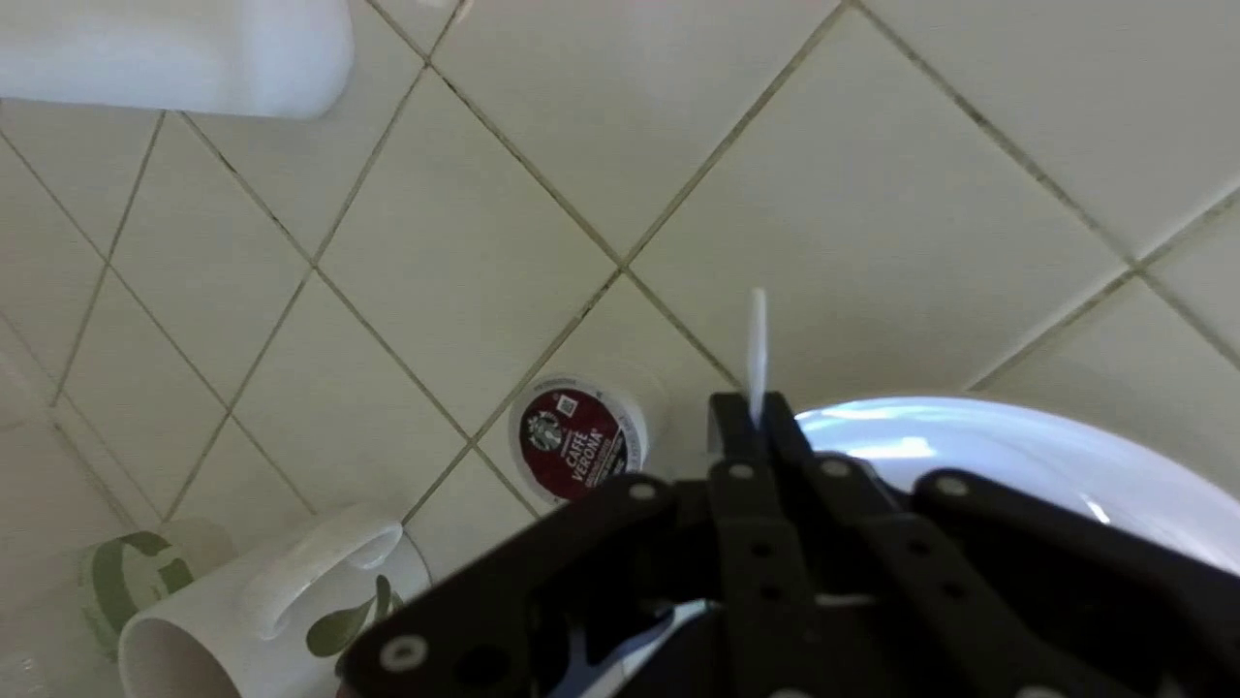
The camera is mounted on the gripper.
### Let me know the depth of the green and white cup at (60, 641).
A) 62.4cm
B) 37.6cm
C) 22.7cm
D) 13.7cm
B)

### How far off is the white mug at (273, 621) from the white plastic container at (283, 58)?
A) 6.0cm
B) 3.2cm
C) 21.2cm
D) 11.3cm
C)

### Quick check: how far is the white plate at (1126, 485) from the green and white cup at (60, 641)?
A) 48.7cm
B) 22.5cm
A)

